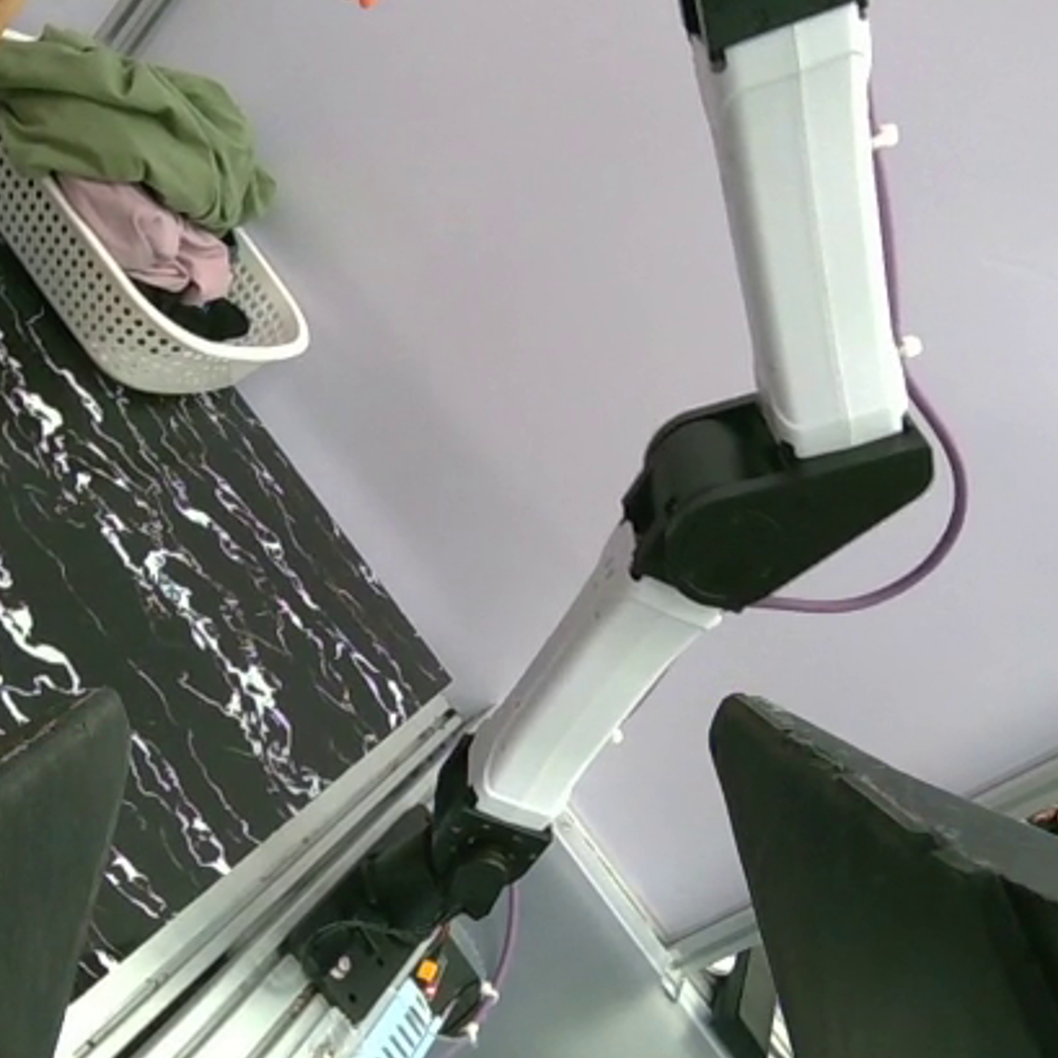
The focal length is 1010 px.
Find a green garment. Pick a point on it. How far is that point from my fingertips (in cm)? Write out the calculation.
Where the fingertips would meet: pixel (428, 715), depth ≈ 14.9 cm
Green garment: pixel (84, 109), depth ≈ 73.5 cm
Forward = object depth - fingertip depth = 73.5 - 14.9 = 58.6 cm
Right of the fingertips ≈ -26.1 cm
Down from the fingertips ≈ -36.8 cm
Distance = √(forward² + right² + down²) = √(58.6² + (-26.1)² + (-36.8)²) = 74.0 cm
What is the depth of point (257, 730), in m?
0.715
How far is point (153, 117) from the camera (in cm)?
75.9
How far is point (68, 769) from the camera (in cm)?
12.2
